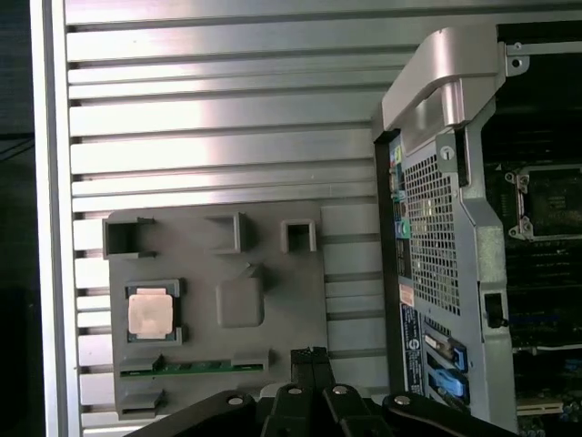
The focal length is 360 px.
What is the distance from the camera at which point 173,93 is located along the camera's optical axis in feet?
1.247

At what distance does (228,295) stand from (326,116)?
0.232 meters

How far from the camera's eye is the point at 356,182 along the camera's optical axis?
1.244 ft

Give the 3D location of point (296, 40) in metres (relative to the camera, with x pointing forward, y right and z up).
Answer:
(0.383, 0.007, 0.194)

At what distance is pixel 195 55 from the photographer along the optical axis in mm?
382

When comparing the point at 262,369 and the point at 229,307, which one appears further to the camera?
the point at 262,369

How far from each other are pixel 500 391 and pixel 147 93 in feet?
1.307

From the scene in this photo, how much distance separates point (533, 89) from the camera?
29.4 cm

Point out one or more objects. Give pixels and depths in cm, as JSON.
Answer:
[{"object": "green memory stick", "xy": [195, 367], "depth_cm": 35.4}, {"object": "cpu", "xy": [150, 312], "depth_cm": 35.1}]

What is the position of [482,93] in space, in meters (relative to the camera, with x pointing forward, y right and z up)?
(0.212, 0.115, 0.076)

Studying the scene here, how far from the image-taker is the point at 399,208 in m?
0.342

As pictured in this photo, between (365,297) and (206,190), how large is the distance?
19.9cm

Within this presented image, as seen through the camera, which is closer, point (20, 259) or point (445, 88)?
point (445, 88)

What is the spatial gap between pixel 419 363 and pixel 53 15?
1.727 feet

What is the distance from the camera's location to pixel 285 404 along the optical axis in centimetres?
9.9

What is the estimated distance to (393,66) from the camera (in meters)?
0.383

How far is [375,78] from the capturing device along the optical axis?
38.2 centimetres

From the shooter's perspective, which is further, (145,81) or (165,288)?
(145,81)
